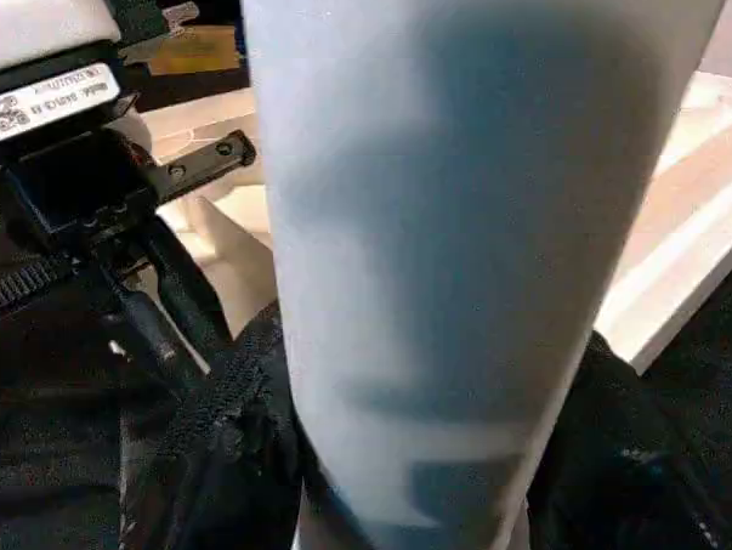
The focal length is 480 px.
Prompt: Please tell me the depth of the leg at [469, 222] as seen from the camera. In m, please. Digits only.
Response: 0.049

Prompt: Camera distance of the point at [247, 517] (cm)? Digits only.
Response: 6.2

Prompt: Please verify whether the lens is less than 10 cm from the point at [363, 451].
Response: Yep.

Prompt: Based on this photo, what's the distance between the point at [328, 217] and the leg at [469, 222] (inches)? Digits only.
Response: 0.6

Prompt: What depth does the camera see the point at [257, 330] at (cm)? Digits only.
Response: 8.1

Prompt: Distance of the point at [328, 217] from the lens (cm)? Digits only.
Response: 5.3

